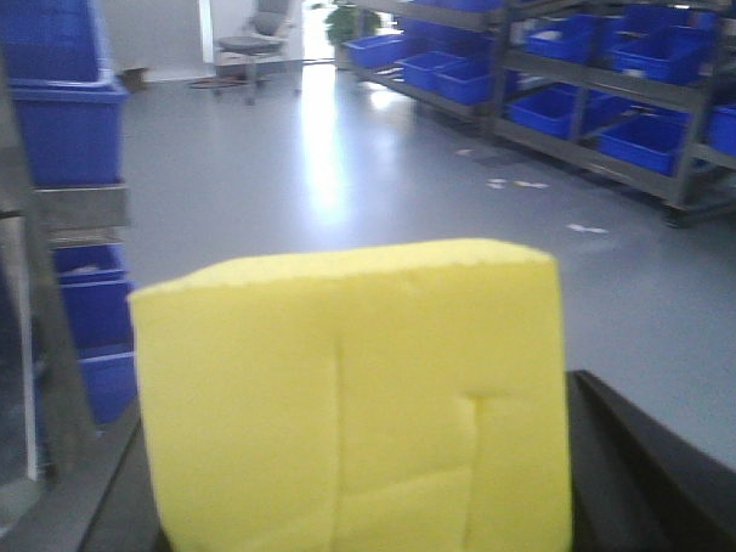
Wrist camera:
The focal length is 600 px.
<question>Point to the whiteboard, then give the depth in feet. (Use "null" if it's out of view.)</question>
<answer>null</answer>
